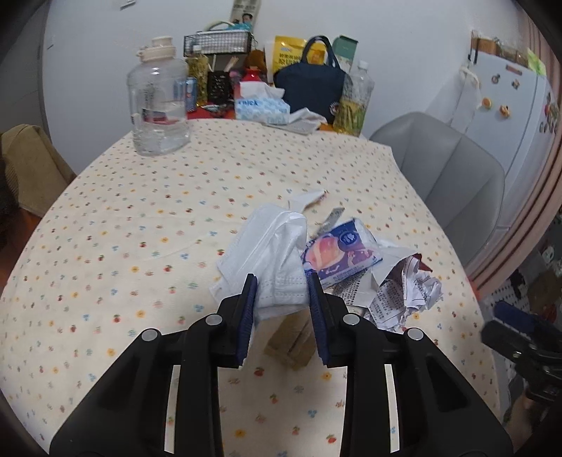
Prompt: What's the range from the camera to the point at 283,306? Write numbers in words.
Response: Twelve centimetres

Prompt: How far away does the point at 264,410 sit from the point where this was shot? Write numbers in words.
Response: Eleven centimetres

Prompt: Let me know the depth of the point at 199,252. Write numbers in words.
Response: Twenty centimetres

